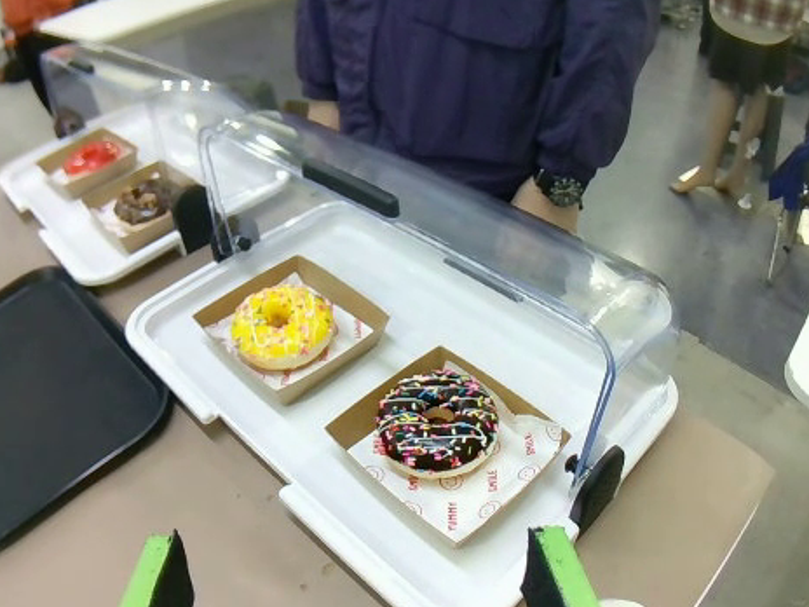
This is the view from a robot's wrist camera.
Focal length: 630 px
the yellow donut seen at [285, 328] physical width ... 0.092 m
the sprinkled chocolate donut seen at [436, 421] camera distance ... 0.468 m
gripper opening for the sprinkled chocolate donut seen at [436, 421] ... 0.090 m
